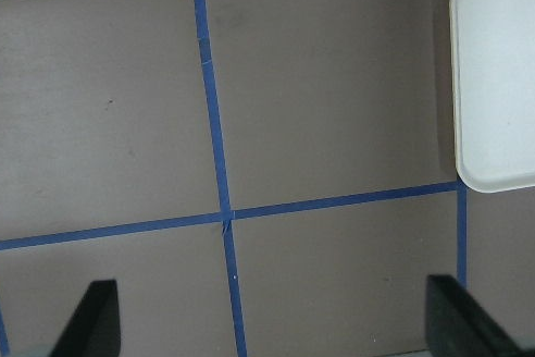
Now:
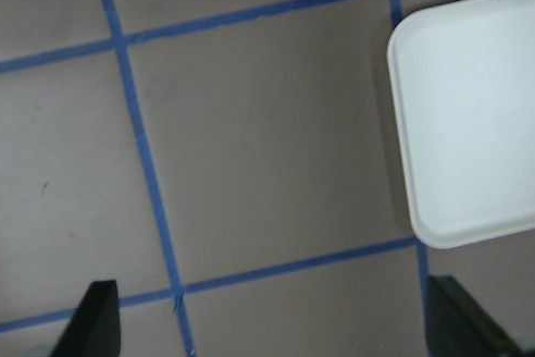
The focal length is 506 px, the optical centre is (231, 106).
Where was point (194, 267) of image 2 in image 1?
[244, 193]
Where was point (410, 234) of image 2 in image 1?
[454, 178]
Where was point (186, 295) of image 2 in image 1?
[234, 220]
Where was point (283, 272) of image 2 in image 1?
[326, 207]
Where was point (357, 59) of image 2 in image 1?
[419, 4]
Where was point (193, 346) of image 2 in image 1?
[233, 272]
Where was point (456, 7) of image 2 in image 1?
out of view
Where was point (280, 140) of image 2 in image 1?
[337, 77]
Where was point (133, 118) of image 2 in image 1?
[201, 43]
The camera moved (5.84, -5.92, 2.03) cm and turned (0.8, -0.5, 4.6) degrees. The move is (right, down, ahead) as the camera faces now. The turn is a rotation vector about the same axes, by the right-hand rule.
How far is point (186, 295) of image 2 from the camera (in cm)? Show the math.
Match in image 1: (234, 220)
Lens distortion: small
Corrected for the turn = (234, 220) rotated by (-0.8, 0.5, -4.6) degrees = (248, 227)
Shift in y = 227 − 295 = -68 px
Pixels from centre = 227 − 106 = 121 px
Depth = (focal length × move down − pixels from centre × move ahead) ÷ shift = (506 × (-5.92) − 121 × 2.03) ÷ (-68) = (-2995.52 − 245.63) ÷ (-68) = -3241.15 ÷ (-68) = 47.7 cm
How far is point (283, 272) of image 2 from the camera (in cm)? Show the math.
Match in image 1: (326, 207)
Lens distortion: small
Corrected for the turn = (326, 207) rotated by (-0.8, 0.5, -4.6) degrees = (339, 206)
Shift in y = 206 − 272 = -66 px
Pixels from centre = 206 − 106 = 100 px
Depth = (focal length × move down − pixels from centre × move ahead) ÷ shift = (506 × (-5.92) − 100 × 2.03) ÷ (-66) = (-2995.52 − 203) ÷ (-66) = -3198.52 ÷ (-66) = 48.5 cm
